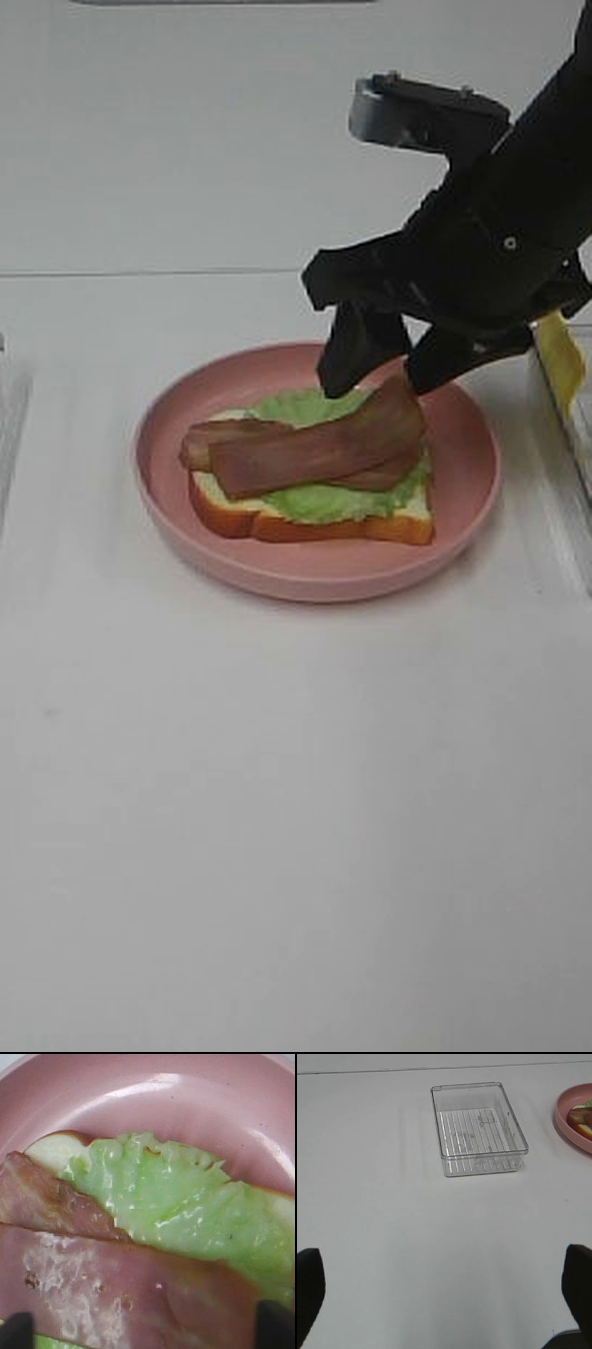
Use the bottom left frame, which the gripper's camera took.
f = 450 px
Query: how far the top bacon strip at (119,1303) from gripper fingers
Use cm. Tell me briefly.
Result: The top bacon strip at (119,1303) lies roughly 5.4 cm from the fingertips.
